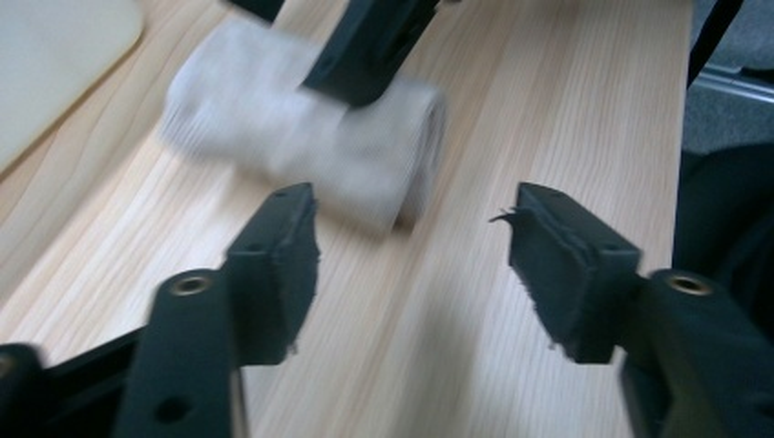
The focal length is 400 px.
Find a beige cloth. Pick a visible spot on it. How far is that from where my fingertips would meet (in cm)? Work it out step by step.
Where the fingertips would meet: pixel (422, 226), depth: about 11.2 cm
Beige cloth: pixel (243, 117), depth: about 13.5 cm
Forward = object depth - fingertip depth = 13.5 - 11.2 = 2.3 cm
Right of the fingertips: about -5.9 cm
Down from the fingertips: about -3.7 cm
Total distance = sqrt(forward^2 + right^2 + down^2) = sqrt(2.3^2 + (-5.9)^2 + (-3.7)^2) = 7.3 cm
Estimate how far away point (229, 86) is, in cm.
13.5
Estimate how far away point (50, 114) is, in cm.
17.2
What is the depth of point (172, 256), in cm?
14.7
